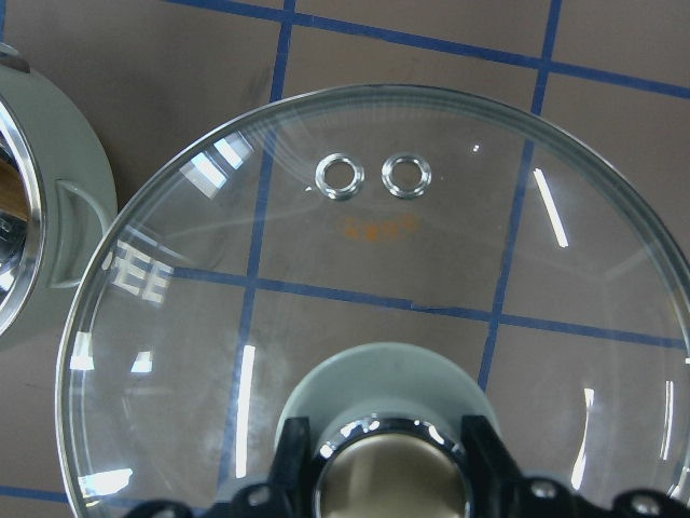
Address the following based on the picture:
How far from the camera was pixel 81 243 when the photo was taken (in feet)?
1.169

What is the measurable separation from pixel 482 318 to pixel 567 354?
4.05 inches

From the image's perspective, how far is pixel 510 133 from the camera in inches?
7.55

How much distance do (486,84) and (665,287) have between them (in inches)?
12.55

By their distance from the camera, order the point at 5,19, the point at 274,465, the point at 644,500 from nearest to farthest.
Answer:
the point at 644,500
the point at 274,465
the point at 5,19

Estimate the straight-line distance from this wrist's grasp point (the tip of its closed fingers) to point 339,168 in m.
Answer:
0.114

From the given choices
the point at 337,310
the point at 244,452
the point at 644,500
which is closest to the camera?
the point at 644,500

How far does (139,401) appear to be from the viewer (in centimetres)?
21.7

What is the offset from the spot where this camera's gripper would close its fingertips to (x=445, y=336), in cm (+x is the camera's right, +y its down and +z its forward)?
(8.1, 1.5, 31.1)

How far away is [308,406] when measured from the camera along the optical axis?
0.151 m

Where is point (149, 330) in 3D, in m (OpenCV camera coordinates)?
(-0.085, 0.031, 0.216)

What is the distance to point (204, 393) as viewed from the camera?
0.241 m

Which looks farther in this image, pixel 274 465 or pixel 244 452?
pixel 244 452

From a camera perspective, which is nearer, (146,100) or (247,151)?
(247,151)

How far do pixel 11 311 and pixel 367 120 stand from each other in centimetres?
26.9

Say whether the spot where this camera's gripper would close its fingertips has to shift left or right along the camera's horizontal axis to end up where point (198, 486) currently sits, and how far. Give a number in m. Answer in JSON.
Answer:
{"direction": "left", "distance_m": 0.079}

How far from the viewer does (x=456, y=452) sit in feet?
0.424

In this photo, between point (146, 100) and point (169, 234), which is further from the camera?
point (146, 100)

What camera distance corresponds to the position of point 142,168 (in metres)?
0.449

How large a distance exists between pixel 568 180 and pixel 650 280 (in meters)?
0.049

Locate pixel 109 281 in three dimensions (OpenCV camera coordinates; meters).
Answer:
(-0.091, 0.008, 0.192)

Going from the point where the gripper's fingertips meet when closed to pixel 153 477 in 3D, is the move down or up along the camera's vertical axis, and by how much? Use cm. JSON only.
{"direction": "down", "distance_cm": 3.6}

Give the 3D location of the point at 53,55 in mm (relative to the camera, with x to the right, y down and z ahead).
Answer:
(-255, -176, 432)

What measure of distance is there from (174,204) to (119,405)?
3.43 inches

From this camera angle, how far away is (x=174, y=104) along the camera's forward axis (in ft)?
1.455

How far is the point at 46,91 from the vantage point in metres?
0.373

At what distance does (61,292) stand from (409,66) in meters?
0.339
